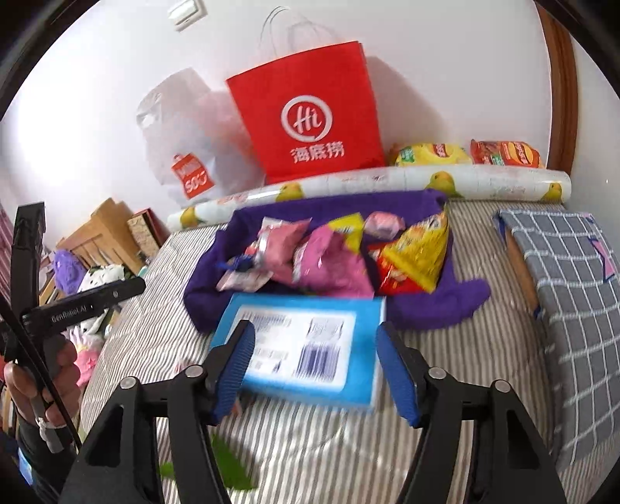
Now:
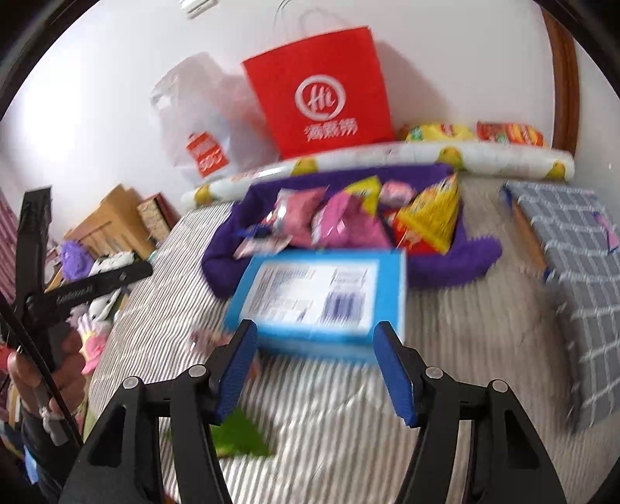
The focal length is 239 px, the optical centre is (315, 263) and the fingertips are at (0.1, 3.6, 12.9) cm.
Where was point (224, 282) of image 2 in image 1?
[206, 316]
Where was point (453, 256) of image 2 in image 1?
[438, 299]
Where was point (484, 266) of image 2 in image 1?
[470, 310]
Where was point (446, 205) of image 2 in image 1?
[435, 243]
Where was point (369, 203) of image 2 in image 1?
[352, 240]
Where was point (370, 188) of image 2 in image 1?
[353, 225]
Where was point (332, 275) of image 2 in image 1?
[308, 325]
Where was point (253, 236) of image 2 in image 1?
[235, 269]
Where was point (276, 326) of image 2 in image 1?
[253, 374]
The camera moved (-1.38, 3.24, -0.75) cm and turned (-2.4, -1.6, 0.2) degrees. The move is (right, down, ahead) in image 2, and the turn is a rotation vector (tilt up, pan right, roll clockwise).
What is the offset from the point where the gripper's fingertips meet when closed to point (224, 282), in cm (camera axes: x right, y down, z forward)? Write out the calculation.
Same point in image 1: (206, 316)
Lens distortion: too large to triangulate
Depth by eye ≈ 29.1 cm
Right of the camera ≈ -11.7 cm
Down from the camera ≈ 2.5 cm
From the fingertips = (right, down, depth) - fingertips = (-11.7, 2.5, 29.1) - (0.1, 3.6, 12.9) = (-11.8, -1.1, 16.2) cm
Between the fingers? no
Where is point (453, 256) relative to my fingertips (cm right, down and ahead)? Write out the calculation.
Same point in image 1: (438, 299)
Lens distortion: too large to triangulate
Depth by eye ≈ 20.2 cm
Right of the camera ≈ 13.2 cm
Down from the camera ≈ -0.7 cm
From the fingertips = (right, down, depth) - fingertips = (13.2, -0.7, 20.2) - (0.1, 3.6, 12.9) = (13.1, -4.3, 7.3) cm
Between the fingers? no
